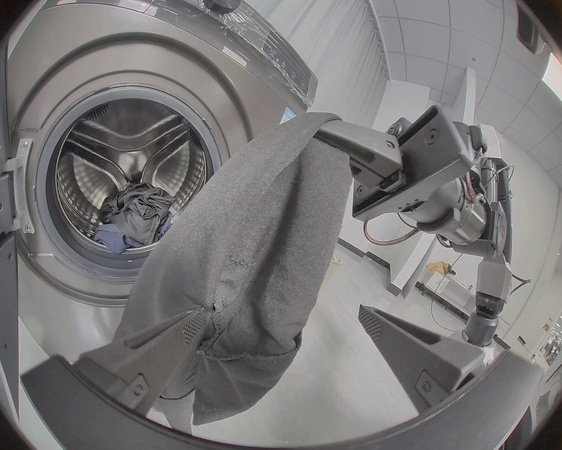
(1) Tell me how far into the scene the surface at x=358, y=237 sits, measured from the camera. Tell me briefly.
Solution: The distance from the camera to the surface at x=358, y=237 is 2335 millimetres.
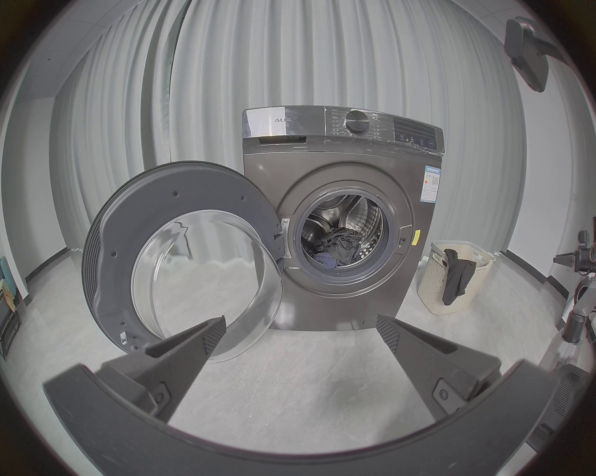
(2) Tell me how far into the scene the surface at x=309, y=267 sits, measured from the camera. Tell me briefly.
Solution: The distance from the camera to the surface at x=309, y=267 is 536 millimetres.
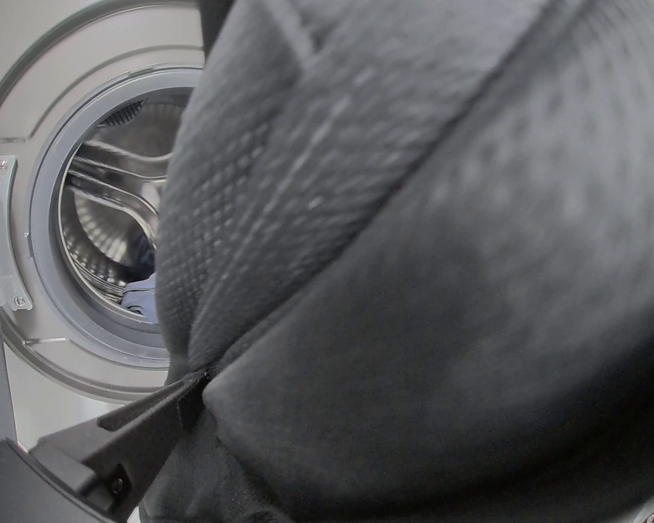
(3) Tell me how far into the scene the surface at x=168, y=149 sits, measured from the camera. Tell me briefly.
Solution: The distance from the camera to the surface at x=168, y=149 is 341 millimetres.
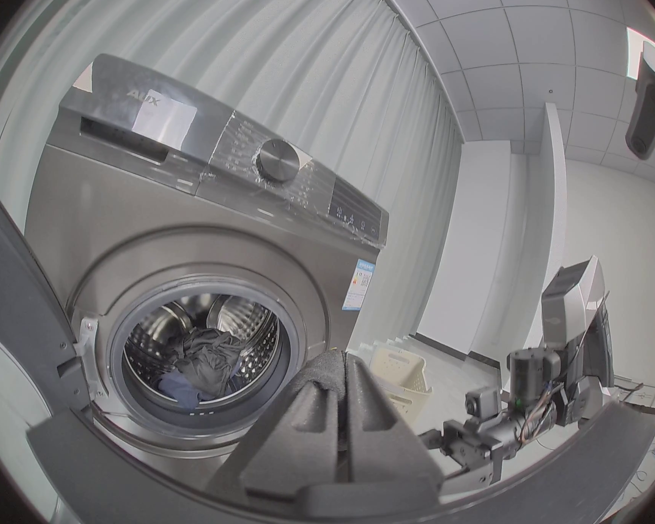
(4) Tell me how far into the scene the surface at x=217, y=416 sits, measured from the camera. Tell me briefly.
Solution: The distance from the camera to the surface at x=217, y=416 is 318 millimetres.
